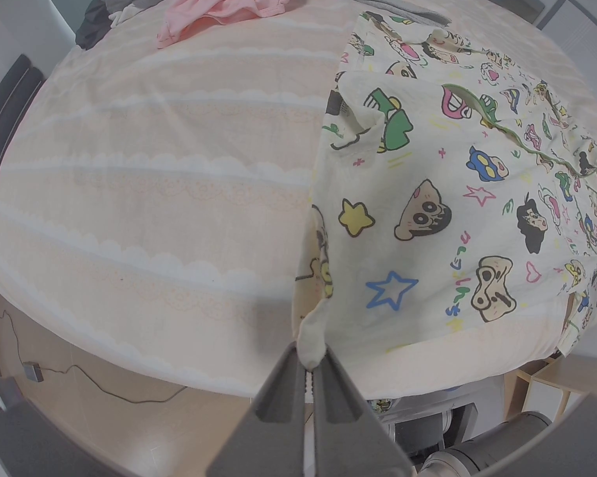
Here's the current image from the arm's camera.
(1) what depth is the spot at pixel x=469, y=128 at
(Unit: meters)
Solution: Around 0.132 m.
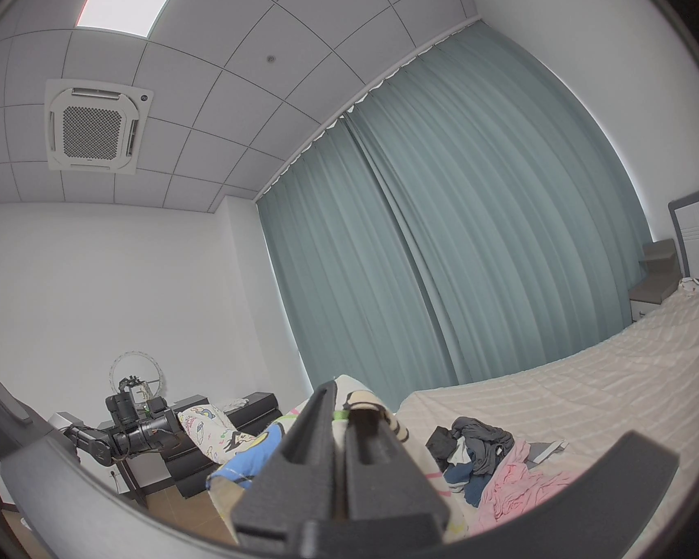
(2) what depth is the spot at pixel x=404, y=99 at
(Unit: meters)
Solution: Around 1.434 m.
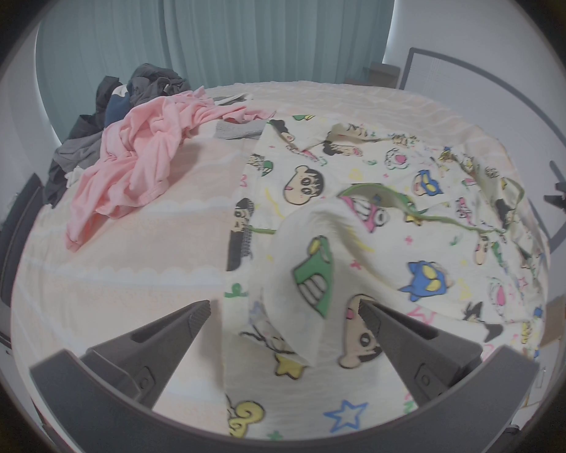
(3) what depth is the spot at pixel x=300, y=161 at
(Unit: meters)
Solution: Around 0.178 m.
